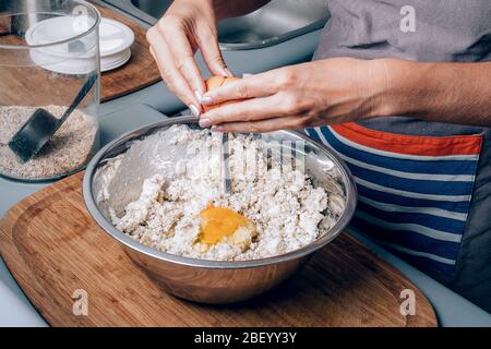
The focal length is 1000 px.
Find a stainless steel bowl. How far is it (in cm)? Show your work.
Location: (220, 272)
Edges: (111, 237), (347, 224)
Size in pixels = √((347 − 111)² + (237 − 224)²) = 236 px
Actual size ≈ 20.6 cm
Distance from the camera = focal length × actual size / size in pixels = 1000 × 20.6 / 236 = 87.3 cm
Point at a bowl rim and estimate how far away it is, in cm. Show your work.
Location: (214, 263)
Edges: (83, 195), (351, 217)
Size in pixels = √((351 − 83)² + (217 − 195)²) = 269 px
Actual size ≈ 24.0 cm
Distance from the camera = focal length × actual size / size in pixels = 1000 × 24.0 / 269 = 89.2 cm
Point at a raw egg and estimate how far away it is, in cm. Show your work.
Location: (225, 227)
Edges: (201, 221), (255, 232)
Size in pixels = √((255 − 201)² + (232 − 221)²) = 55 px
Actual size ≈ 5.2 cm
Distance from the camera = focal length × actual size / size in pixels = 1000 × 5.2 / 55 = 94.5 cm
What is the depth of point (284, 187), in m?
1.000
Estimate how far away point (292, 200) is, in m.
0.984
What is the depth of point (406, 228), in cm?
113.8
